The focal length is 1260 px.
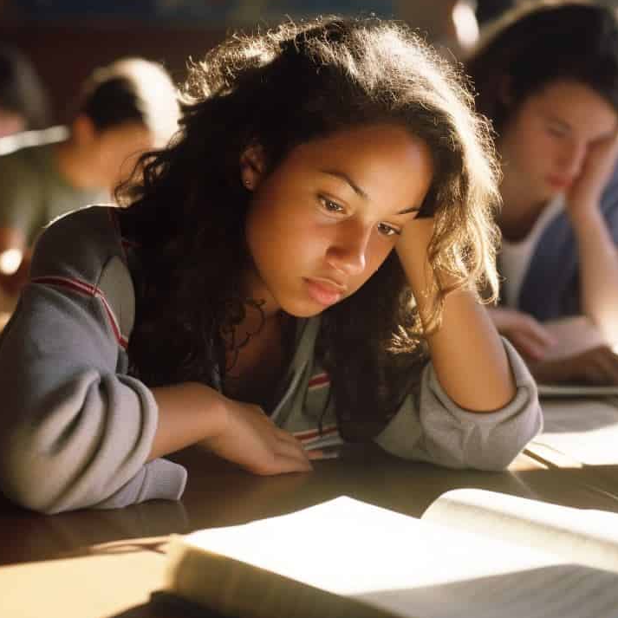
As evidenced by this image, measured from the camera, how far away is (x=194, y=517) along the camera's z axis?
1048 mm

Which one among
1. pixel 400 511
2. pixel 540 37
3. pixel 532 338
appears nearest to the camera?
pixel 400 511

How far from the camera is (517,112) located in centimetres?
215

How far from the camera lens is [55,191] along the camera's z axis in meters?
3.15

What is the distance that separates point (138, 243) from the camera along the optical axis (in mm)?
1267

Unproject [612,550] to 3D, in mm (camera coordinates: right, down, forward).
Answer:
(212, 169, 894)

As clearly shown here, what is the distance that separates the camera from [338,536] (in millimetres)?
876

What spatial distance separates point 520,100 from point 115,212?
3.45ft

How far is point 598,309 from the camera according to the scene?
2.26 metres

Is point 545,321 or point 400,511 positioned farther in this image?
point 545,321

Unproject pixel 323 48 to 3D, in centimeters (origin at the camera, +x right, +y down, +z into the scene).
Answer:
(2, -27, 129)

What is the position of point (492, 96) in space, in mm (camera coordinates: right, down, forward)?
(320, -370, 2189)

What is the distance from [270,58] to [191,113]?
110mm

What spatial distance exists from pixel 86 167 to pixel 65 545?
7.54ft

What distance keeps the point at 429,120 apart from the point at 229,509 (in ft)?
1.47

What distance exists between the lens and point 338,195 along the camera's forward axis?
1.21m

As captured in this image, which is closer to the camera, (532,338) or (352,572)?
(352,572)

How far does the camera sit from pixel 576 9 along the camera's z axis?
7.28ft

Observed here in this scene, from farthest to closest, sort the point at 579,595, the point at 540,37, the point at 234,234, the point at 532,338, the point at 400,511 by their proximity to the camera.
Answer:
1. the point at 540,37
2. the point at 532,338
3. the point at 234,234
4. the point at 400,511
5. the point at 579,595

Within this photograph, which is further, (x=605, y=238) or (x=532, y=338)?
(x=605, y=238)

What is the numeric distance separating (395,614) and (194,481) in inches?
18.7

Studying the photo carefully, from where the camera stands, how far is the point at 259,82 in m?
1.33

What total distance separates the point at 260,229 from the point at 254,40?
28 centimetres
